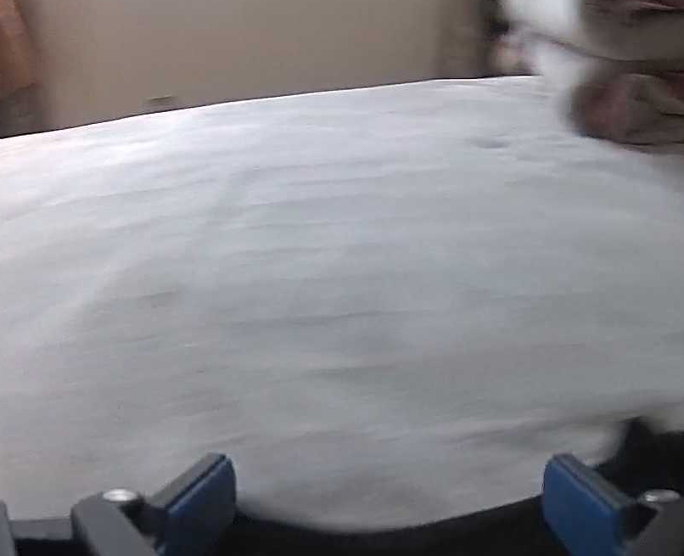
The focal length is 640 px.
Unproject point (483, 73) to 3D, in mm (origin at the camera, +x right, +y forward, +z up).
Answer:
(448, 1948, 666)

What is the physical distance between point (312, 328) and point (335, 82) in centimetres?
188.2

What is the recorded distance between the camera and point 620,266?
406mm

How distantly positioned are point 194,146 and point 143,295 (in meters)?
0.476

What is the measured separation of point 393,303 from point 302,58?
1871 mm

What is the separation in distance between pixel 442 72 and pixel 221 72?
76.1 cm

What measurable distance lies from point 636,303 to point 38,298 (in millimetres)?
435

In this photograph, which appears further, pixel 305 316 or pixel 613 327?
pixel 305 316

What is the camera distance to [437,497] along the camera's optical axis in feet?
0.794

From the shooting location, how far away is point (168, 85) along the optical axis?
83.02 inches

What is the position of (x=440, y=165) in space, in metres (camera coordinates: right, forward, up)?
(0.102, 0.659, 0.120)

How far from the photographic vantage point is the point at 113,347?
0.381 m

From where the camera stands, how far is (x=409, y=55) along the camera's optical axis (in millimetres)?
2094

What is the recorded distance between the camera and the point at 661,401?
27.5cm

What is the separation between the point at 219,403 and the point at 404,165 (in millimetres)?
418

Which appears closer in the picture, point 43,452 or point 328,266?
point 43,452

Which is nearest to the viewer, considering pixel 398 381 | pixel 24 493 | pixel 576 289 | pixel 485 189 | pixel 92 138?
pixel 24 493

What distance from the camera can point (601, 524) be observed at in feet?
0.329

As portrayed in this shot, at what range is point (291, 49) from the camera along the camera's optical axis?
2081 millimetres

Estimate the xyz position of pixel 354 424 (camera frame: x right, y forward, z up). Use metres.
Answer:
(0.005, 0.292, -0.068)

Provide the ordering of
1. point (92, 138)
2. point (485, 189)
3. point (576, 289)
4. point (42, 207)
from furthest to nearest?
1. point (92, 138)
2. point (42, 207)
3. point (485, 189)
4. point (576, 289)

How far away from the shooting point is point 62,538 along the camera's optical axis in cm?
8.8

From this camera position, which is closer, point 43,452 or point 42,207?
point 43,452
